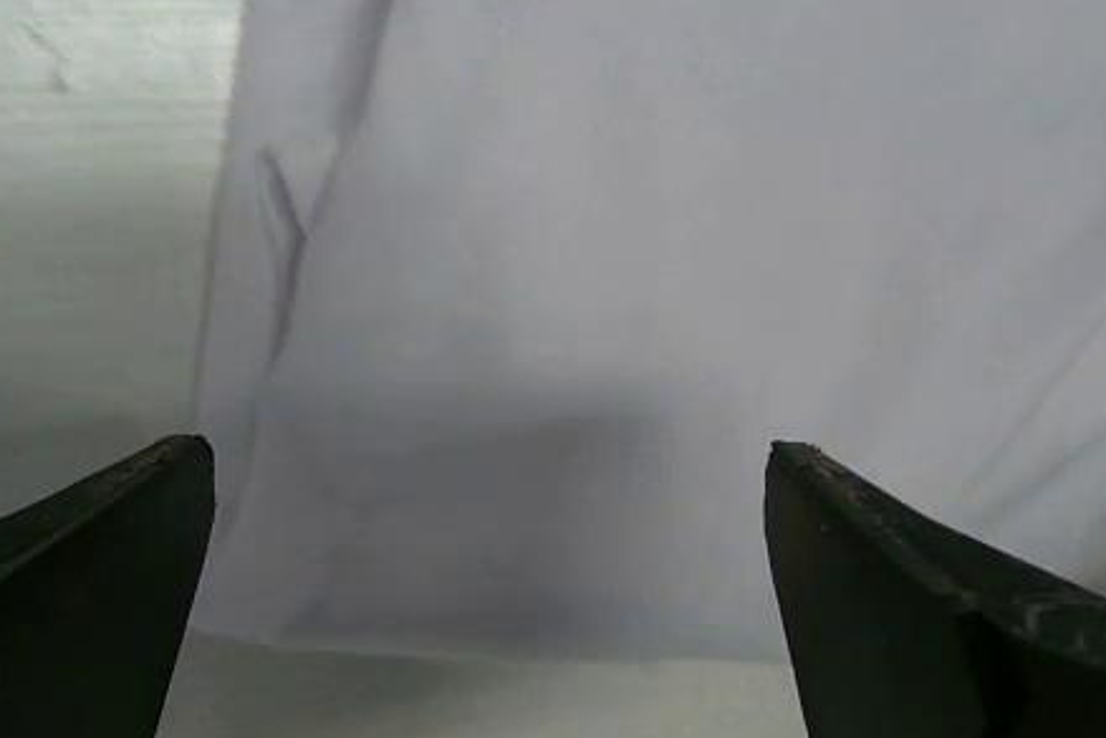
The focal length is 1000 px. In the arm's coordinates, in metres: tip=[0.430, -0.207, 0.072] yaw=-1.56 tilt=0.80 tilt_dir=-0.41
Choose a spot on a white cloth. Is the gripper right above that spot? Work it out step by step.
White cloth: pixel (715, 99)
Where the gripper would land: (388, 390)
Error right in the image ≈ 0.072 m
Error up in the image ≈ 0.058 m
Image right, in the arm's axes = (cos(yaw), sin(yaw)) = (cos(-1.56), sin(-1.56)) = (0.011, -1.000)
Image up, in the arm's axes = (-sin(yaw), cos(yaw)) = (1.000, 0.011)
Move = error right × image right + error up × image up = 0.072 × (0.011, -1.000) + 0.058 × (1.000, 0.011) = (0.059, -0.071) m
New position = tip + move = (0.430, -0.207) + (0.059, -0.071) = (0.489, -0.278) m
Distance to move = √(0.059² + (-0.071)²) = 0.092 m
Lined up (within 0.02 m)? 0.092 ≥ 0.02, so no
